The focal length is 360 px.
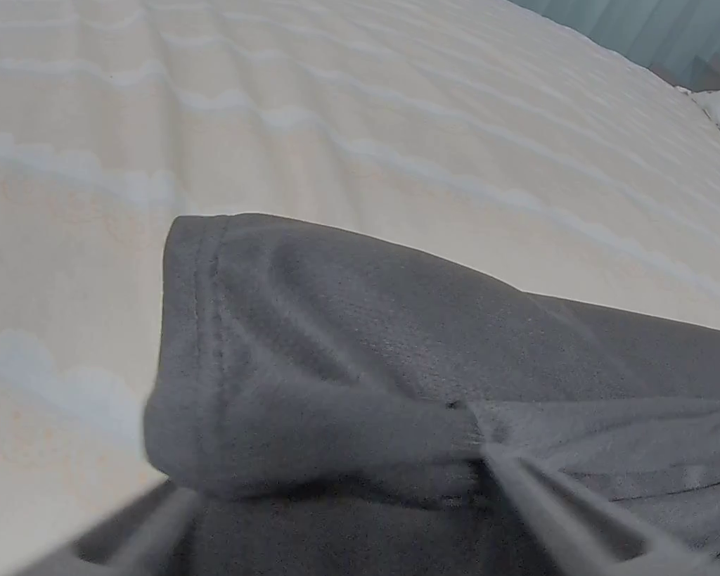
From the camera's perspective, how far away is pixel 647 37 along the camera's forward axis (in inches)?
42.83

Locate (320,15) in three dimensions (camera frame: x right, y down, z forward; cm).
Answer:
(-3.9, -26.3, 29.7)

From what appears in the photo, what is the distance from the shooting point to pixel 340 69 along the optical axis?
22.5 centimetres

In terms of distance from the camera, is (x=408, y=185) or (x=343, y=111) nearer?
(x=408, y=185)

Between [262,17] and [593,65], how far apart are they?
2.183ft

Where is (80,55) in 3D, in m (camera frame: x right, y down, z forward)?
(-0.182, -0.148, 0.172)

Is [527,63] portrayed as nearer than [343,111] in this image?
No

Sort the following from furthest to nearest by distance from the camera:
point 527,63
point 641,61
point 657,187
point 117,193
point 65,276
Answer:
point 641,61
point 527,63
point 657,187
point 117,193
point 65,276

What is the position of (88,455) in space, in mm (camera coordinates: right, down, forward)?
(-69, 43, 75)

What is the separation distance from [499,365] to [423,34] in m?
0.363

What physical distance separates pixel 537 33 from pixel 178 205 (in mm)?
807

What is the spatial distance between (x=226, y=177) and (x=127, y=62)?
0.425ft

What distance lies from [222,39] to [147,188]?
165 mm

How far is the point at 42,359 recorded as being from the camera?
3.28 inches

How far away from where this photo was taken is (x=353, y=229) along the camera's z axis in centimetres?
13.9

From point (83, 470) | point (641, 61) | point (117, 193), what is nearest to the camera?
point (83, 470)

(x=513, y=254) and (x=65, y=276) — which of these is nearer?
(x=65, y=276)

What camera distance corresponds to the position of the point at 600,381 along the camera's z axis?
0.136 m

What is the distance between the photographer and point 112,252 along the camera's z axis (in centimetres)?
10.8

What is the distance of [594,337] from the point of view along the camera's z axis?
0.151 m

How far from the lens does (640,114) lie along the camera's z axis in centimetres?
44.6

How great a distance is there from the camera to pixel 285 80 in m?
0.197
